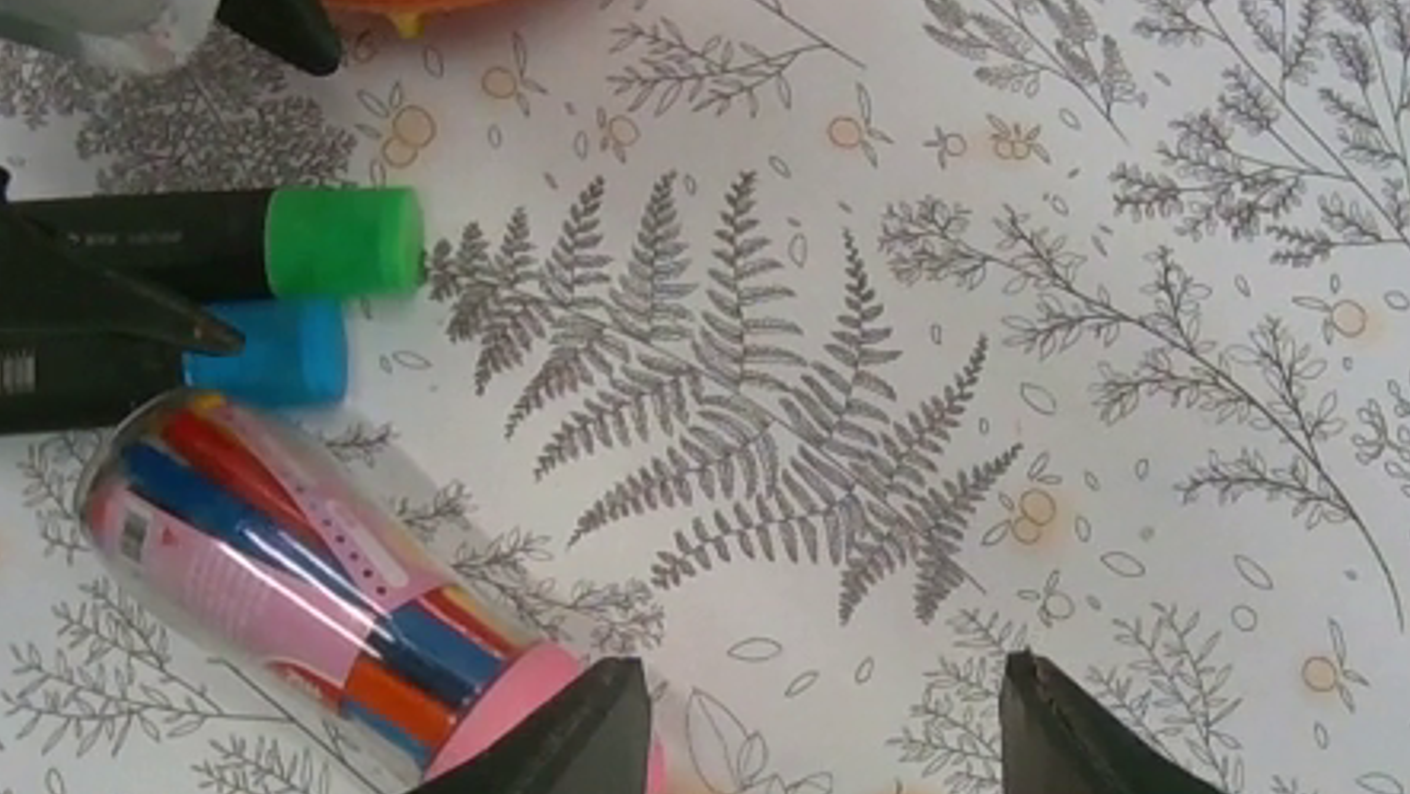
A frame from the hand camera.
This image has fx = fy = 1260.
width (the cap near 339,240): 35 mm
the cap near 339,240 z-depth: 291 mm
